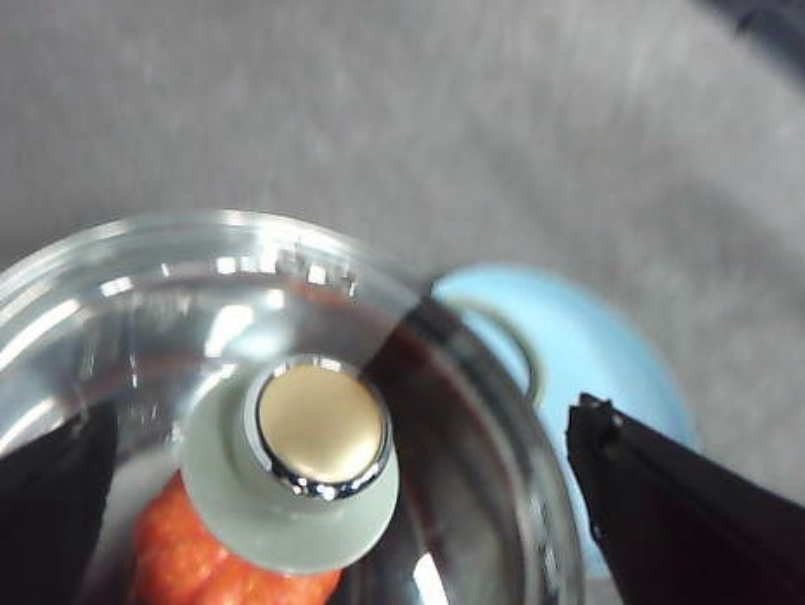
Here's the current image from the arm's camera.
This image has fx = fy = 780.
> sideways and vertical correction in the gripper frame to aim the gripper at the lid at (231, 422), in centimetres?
Move the gripper 3.4 cm left and 5.3 cm down.
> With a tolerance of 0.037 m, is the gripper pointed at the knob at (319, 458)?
No
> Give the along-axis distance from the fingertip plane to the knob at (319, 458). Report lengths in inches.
It's 2.9 in.
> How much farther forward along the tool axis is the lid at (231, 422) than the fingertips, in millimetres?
The lid at (231, 422) is 87 mm ahead.
